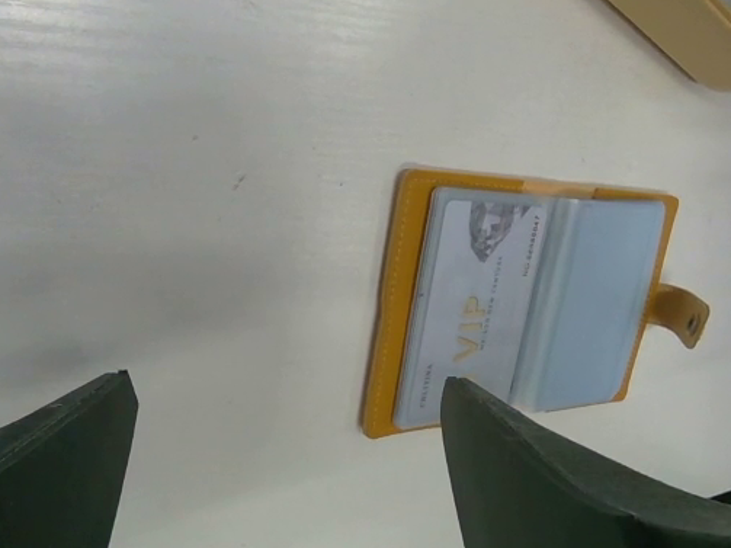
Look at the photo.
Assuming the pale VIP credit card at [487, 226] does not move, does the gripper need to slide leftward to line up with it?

no

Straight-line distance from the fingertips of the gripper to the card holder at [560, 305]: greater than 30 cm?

no

